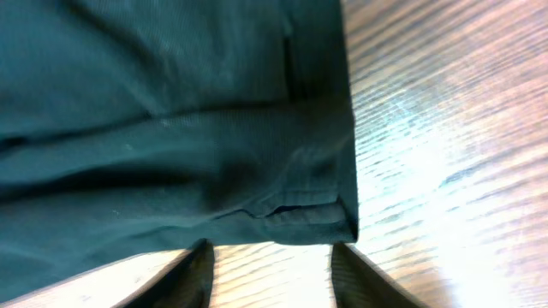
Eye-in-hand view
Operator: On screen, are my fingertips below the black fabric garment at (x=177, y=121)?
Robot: yes
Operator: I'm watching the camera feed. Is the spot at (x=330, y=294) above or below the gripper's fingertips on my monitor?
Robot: below
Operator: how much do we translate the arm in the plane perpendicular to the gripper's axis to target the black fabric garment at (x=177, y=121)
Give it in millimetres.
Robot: left by 43 and up by 32
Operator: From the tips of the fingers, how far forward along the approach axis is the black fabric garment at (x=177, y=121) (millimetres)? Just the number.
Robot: 49
